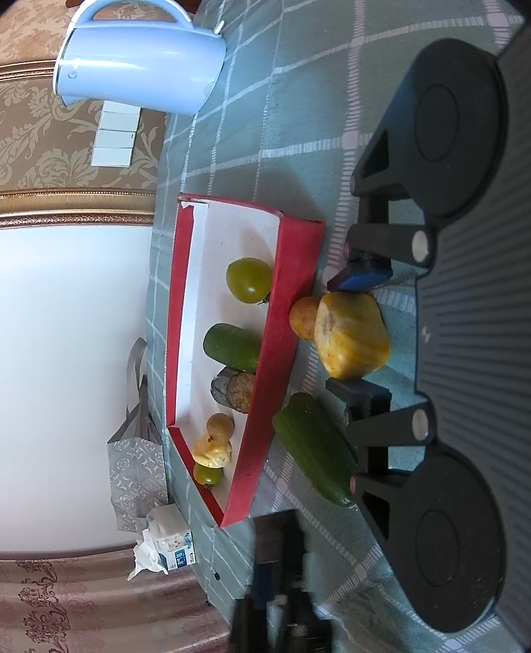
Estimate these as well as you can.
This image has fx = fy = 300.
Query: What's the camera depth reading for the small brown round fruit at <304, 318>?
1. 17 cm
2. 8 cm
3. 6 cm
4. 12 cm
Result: 1
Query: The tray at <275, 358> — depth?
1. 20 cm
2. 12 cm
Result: 1
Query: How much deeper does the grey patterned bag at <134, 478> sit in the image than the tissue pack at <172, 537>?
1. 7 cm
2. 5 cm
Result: 1
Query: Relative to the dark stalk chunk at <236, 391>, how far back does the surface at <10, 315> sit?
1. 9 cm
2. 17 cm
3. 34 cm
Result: 3
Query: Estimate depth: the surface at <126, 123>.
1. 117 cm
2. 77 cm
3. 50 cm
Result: 3
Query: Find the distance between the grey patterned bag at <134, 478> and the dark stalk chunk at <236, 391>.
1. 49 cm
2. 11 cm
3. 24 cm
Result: 1
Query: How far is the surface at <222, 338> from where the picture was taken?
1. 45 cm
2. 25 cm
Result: 2
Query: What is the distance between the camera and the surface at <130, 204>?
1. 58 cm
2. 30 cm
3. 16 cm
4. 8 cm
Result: 1
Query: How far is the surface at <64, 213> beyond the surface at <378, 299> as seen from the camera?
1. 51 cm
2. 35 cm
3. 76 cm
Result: 2
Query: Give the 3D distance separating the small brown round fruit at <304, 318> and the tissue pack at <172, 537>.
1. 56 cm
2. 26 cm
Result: 1
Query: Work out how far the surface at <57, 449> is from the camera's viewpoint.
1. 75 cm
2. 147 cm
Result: 1
